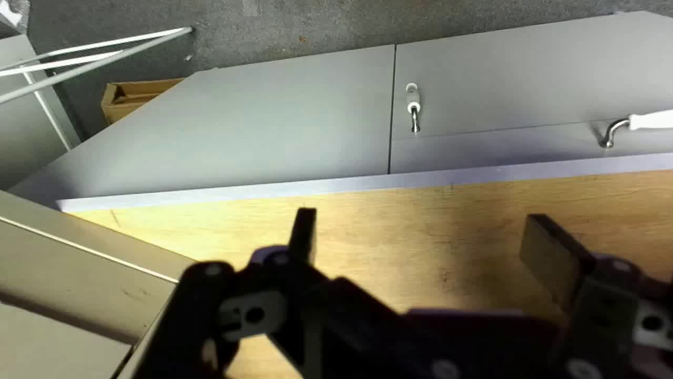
nearest pick (the surface at (x=55, y=104), the surface at (x=474, y=110))	The surface at (x=474, y=110)
more distant: the surface at (x=288, y=41) or the surface at (x=424, y=283)	The surface at (x=288, y=41)
further back: the surface at (x=553, y=229) or the surface at (x=569, y=125)	The surface at (x=569, y=125)
the surface at (x=474, y=110) distance from the surface at (x=288, y=41)	74.6 centimeters
spatial distance the surface at (x=424, y=283) to the surface at (x=616, y=278)	33.2 centimeters
